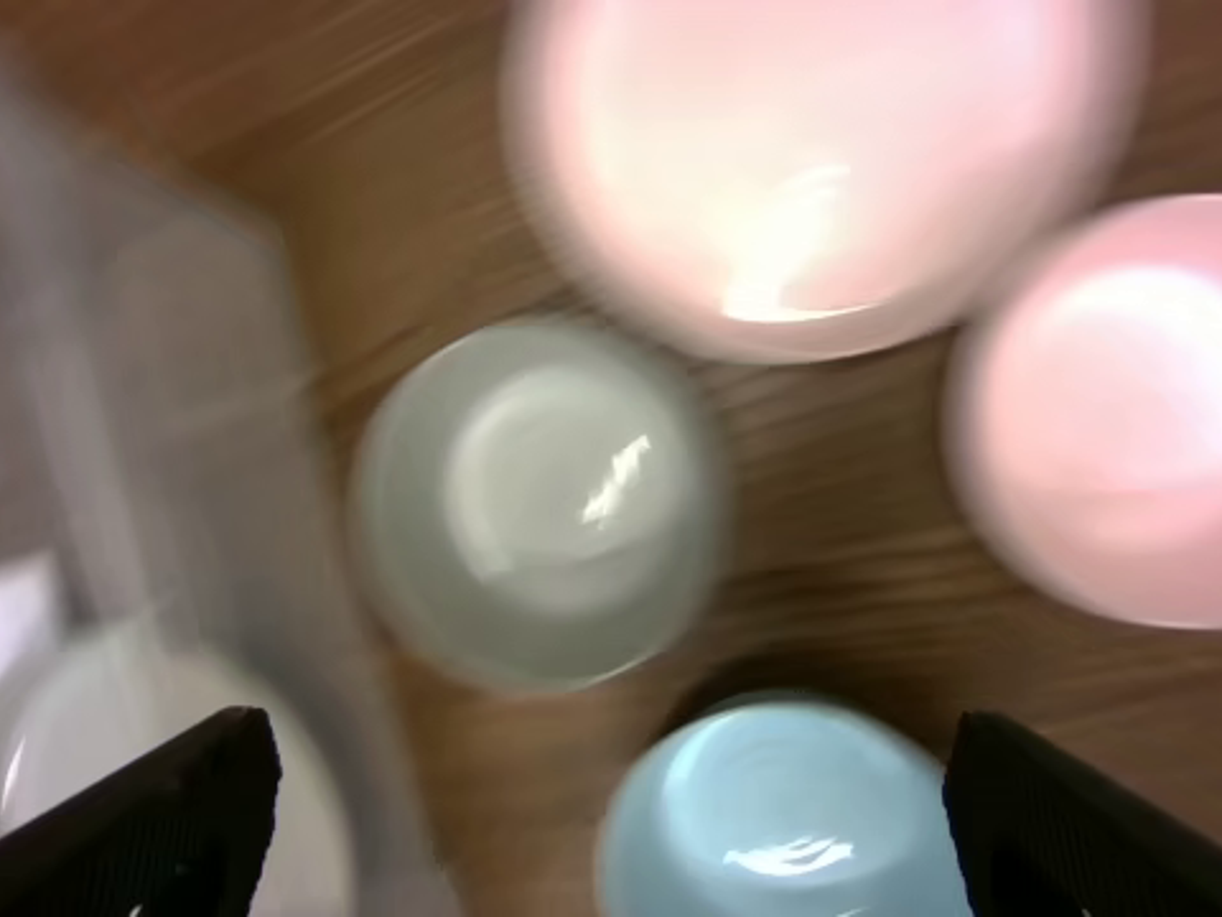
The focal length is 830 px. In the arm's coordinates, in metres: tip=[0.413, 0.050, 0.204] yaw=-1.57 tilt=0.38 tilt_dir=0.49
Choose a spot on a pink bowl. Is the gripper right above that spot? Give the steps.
Pink bowl: at (1185, 447)
Where the gripper would land: (710, 500)
Offset right in the image ≈ 0.151 m
Offset up in the image ≈ 0.024 m
Image right, in the arm's axes = (cos(yaw), sin(yaw)) = (cos(-1.57), sin(-1.57)) = (0.001, -1.000)
Image up, in the arm's axes = (-sin(yaw), cos(yaw)) = (1.000, 0.001)
Move = offset right × image right + offset up × image up = 0.151 × (0.001, -1.000) + 0.024 × (1.000, 0.001) = (0.024, -0.151) m
New position = tip + move = (0.413, 0.050) + (0.024, -0.151) = (0.437, -0.101) m
Length of the move = √(0.024² + (-0.151)²) = 0.153 m
Lined up (within 0.02 m)? 0.153 ≥ 0.02, so no
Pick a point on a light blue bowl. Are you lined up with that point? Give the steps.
Light blue bowl: at (777, 811)
Where the gripper would land: (710, 500)
Offset right in the image ≈ 0.027 m
Offset up in the image ≈ -0.113 m
Image right, in the arm's axes = (cos(yaw), sin(yaw)) = (cos(-1.57), sin(-1.57)) = (0.001, -1.000)
Image up, in the arm's axes = (-sin(yaw), cos(yaw)) = (1.000, 0.001)
Move = offset right × image right + offset up × image up = 0.027 × (0.001, -1.000) + (-0.113) × (1.000, 0.001) = (-0.113, -0.027) m
New position = tip + move = (0.413, 0.050) + (-0.113, -0.027) = (0.300, 0.023) m
Length of the move = √((-0.113)² + (-0.027)²) = 0.116 m
Lined up (within 0.02 m)? 0.116 ≥ 0.02, so no
